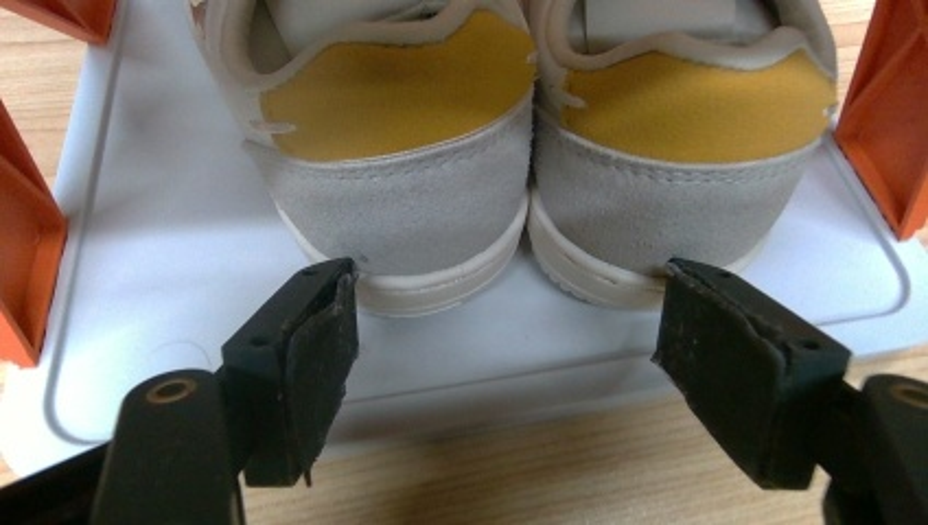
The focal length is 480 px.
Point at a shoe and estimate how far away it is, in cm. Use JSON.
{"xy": [377, 88], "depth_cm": 7.7}
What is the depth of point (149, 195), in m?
0.137
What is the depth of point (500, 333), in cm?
12.5
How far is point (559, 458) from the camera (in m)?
0.120
